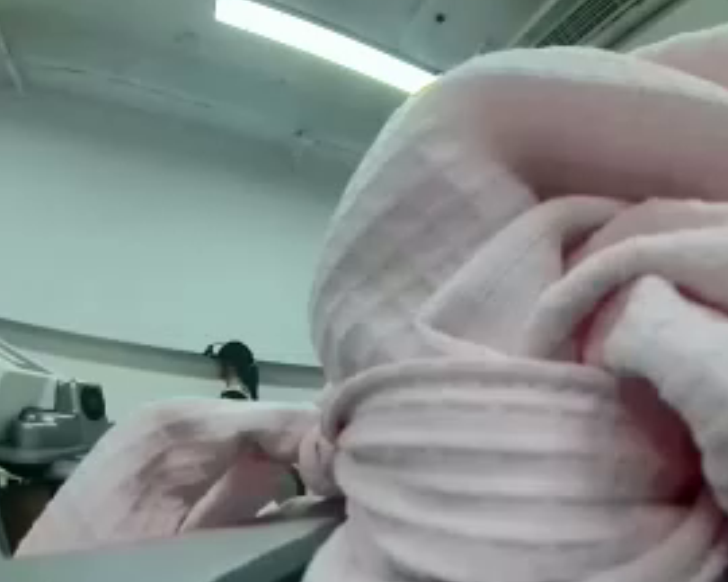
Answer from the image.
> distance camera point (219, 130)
3195 millimetres
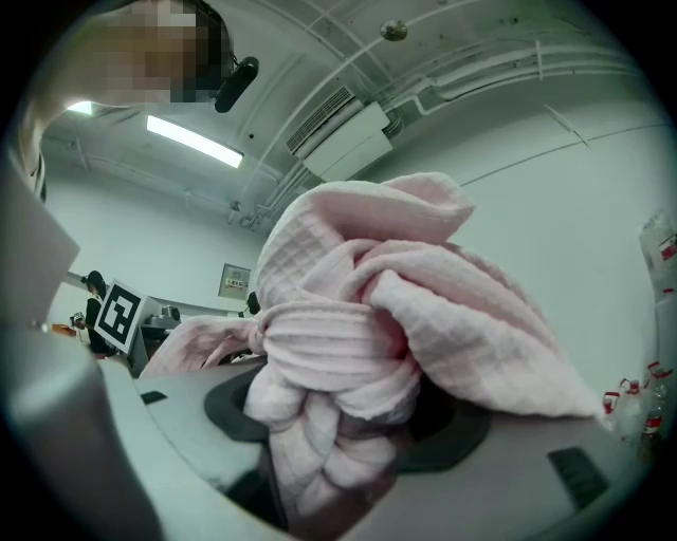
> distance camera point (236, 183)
2118 millimetres
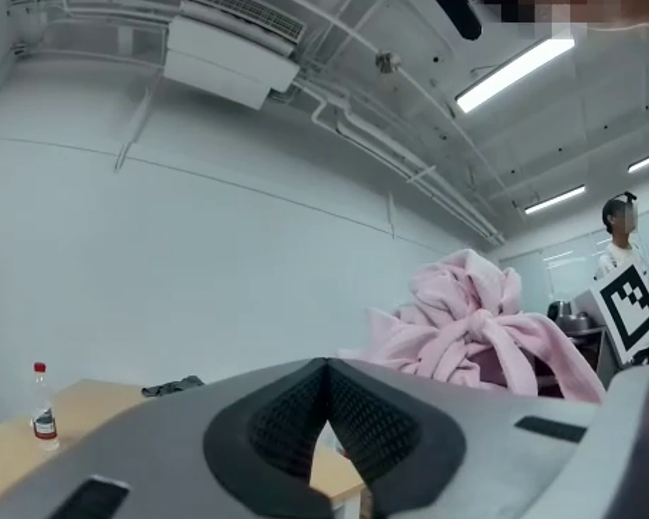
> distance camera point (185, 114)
1424 millimetres
